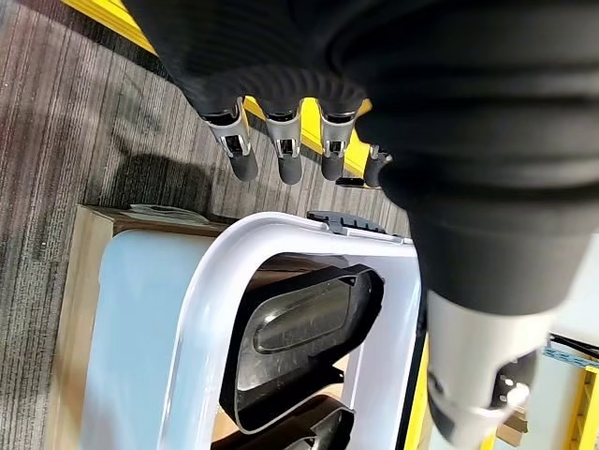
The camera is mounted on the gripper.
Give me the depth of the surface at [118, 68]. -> 50.8 cm from the camera.
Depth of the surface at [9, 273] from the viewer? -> It's about 44.9 cm away.
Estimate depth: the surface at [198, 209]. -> Looks like 67.5 cm.
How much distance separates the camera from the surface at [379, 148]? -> Its depth is about 7.4 cm.
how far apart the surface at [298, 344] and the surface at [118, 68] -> About 55.1 cm, straight-line.
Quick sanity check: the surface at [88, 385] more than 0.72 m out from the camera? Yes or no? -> no
